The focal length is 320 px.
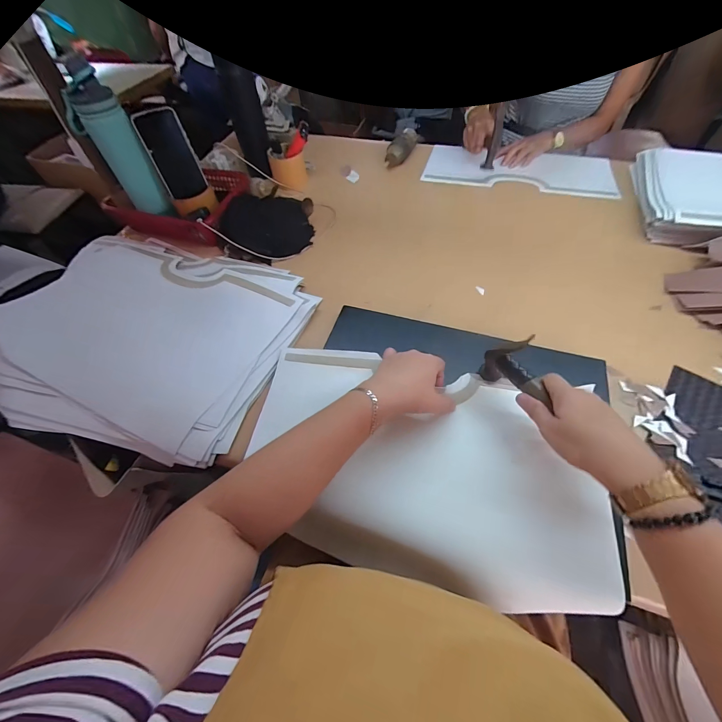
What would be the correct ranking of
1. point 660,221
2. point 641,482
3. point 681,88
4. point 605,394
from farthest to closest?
point 681,88 → point 660,221 → point 605,394 → point 641,482

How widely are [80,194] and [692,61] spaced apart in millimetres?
3086

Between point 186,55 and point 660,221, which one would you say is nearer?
point 660,221

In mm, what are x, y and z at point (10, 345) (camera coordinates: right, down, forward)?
(-521, -23, 468)

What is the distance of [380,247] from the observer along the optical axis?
2.125 ft

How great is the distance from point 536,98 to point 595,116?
15.7 cm

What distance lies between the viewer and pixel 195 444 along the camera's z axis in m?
0.418

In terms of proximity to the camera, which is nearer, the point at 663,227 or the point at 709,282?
the point at 709,282

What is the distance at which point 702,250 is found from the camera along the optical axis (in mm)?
558

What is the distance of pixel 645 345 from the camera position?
1.623 feet

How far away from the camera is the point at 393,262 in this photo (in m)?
0.626

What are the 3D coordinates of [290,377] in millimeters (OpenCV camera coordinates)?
(-109, 25, 491)

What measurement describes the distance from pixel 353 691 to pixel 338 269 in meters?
0.572

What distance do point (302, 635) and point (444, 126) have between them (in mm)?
1605

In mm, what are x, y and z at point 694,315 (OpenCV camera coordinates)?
(539, -73, 511)

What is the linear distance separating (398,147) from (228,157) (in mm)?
415

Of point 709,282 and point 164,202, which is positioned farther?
point 164,202

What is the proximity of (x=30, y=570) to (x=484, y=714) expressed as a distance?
0.677m

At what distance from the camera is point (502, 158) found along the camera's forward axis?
77.3cm

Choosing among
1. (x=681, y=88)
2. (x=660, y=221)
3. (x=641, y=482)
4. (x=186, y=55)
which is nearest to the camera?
(x=641, y=482)

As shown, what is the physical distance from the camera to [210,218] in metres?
0.602

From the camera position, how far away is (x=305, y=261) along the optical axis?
62.2cm

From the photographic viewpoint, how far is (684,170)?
0.659 meters
